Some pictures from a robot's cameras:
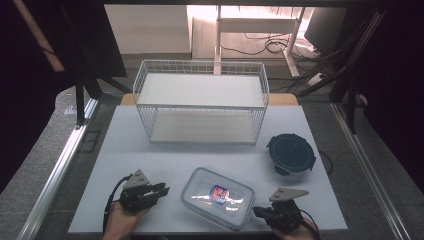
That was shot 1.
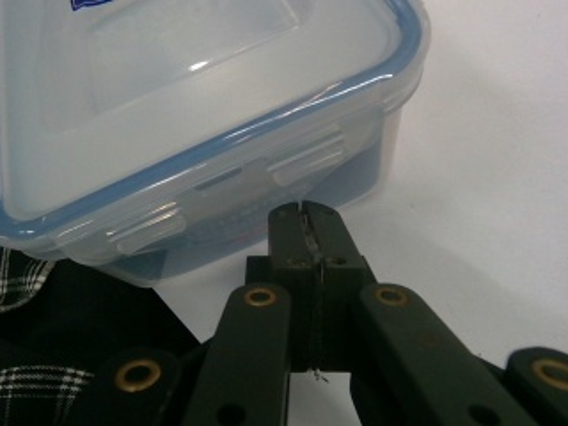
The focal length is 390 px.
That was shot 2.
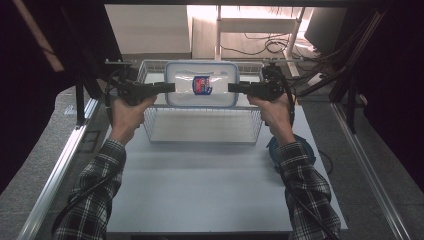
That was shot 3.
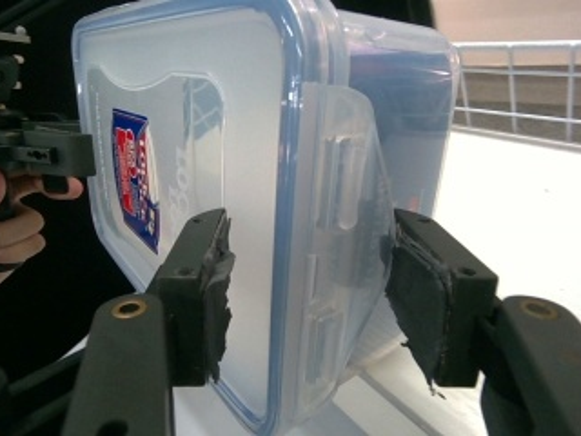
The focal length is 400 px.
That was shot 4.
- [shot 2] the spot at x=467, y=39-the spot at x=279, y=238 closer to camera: the spot at x=279, y=238
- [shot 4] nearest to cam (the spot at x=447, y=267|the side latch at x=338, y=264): the spot at x=447, y=267
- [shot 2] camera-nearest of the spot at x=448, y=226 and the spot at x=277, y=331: the spot at x=277, y=331
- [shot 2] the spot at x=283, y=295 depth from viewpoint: 7 centimetres
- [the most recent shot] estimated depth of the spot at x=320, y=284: 9 centimetres
